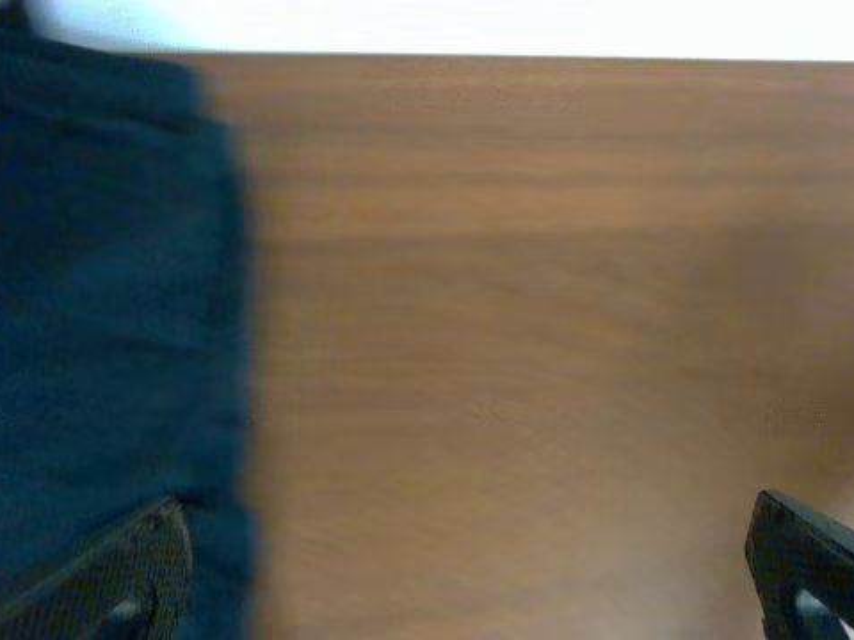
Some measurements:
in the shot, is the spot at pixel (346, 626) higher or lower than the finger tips Lower.
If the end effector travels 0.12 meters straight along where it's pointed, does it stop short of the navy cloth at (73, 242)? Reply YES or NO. YES.
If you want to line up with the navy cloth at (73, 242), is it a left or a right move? left
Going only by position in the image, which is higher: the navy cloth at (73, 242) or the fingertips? The navy cloth at (73, 242).
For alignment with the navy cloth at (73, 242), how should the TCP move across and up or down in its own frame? 0.221 meters to the left, 0.028 meters down.
